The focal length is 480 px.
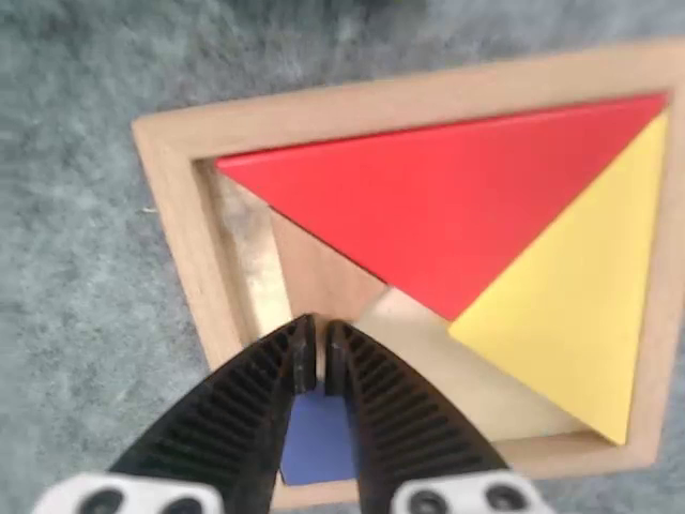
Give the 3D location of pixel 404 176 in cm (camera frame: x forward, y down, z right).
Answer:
(11.4, -1.7, 1.6)

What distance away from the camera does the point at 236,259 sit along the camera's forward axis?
0.415ft

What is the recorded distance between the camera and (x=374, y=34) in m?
0.111

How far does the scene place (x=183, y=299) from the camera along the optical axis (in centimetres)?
13.4

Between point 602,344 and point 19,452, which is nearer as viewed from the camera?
point 602,344

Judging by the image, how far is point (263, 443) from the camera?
8.9cm

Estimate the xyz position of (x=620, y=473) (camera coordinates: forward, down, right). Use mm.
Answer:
(170, 78, 99)

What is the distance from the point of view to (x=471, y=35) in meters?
0.112

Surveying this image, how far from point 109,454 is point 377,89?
139mm

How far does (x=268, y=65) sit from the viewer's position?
11.3 cm

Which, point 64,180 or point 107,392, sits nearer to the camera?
point 64,180

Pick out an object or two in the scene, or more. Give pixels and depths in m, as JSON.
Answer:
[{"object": "big yellow triangle", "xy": [579, 321], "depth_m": 0.131}, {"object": "big red triangle", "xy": [451, 203], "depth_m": 0.117}, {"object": "square wooden tray", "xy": [171, 230], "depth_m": 0.117}]

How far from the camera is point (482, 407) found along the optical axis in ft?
0.489

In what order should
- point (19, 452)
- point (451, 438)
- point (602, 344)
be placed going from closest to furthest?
1. point (451, 438)
2. point (602, 344)
3. point (19, 452)

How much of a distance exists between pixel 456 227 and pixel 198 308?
0.224 ft

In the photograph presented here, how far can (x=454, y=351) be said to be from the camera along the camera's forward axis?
0.140m

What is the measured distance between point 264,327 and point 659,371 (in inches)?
4.38

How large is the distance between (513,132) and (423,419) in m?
0.065
